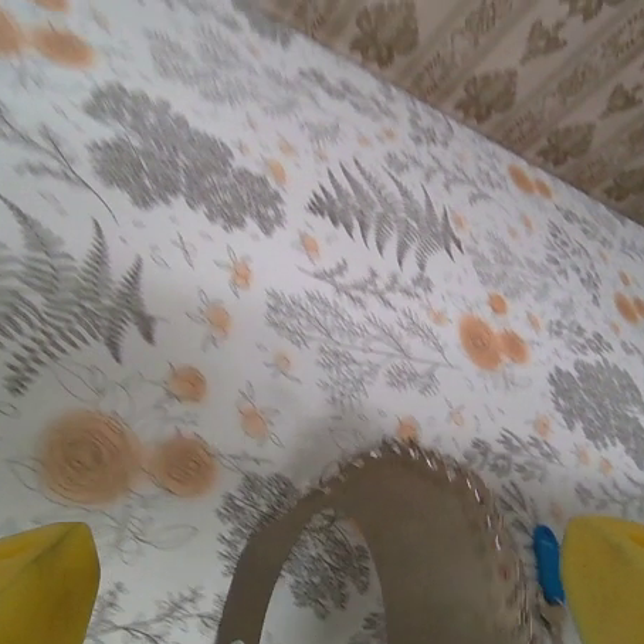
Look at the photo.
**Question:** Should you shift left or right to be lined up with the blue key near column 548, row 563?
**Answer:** right

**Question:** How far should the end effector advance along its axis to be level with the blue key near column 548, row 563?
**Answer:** 18 centimeters

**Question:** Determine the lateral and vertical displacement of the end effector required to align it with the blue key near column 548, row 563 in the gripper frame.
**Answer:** right 14 centimeters; down 21 centimeters

